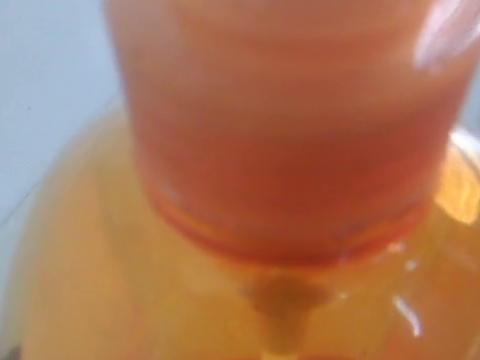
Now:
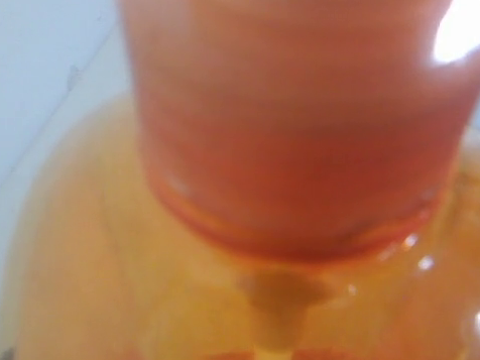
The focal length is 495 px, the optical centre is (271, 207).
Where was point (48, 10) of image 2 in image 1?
out of view
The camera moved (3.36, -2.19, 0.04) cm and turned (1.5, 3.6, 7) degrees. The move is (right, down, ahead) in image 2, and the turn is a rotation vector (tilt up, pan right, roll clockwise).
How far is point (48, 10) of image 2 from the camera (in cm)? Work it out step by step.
Match in image 1: out of view, so can't triangulate
Depth by eye: about 40.2 cm
